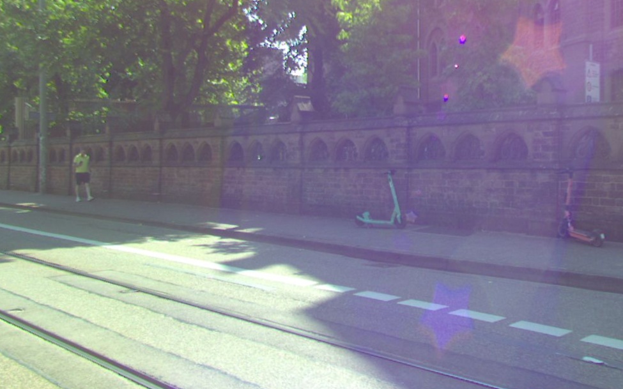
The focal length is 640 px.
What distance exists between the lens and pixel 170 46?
22.5 meters

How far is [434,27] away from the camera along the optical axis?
35277mm

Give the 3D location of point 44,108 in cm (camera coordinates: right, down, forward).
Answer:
(-1278, -415, 3371)

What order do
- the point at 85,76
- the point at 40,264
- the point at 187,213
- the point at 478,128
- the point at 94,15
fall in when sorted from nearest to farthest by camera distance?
the point at 40,264, the point at 478,128, the point at 187,213, the point at 94,15, the point at 85,76

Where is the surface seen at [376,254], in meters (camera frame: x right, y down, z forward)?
(1.08, 0.94, 10.42)

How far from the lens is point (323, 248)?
37.3 ft

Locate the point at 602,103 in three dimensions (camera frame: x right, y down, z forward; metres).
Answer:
(5.71, -1.74, 11.75)

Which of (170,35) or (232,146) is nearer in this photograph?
(232,146)

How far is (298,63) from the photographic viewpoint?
104ft

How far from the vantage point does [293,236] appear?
12.5 metres

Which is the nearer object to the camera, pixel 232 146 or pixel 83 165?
pixel 232 146

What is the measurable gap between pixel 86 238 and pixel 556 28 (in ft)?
65.9

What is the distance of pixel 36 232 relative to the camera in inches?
611

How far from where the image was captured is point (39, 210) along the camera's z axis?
2177 cm

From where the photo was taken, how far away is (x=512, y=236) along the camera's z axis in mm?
11071

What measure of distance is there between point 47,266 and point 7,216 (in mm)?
12031

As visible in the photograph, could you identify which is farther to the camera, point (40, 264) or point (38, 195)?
point (38, 195)

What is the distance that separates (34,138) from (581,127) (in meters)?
25.2

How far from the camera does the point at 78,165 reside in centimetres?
2334

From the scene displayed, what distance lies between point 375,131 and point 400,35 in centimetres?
392

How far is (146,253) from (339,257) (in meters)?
3.17

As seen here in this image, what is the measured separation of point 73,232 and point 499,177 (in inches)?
374

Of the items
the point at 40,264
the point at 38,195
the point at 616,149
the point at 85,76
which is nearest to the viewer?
the point at 616,149
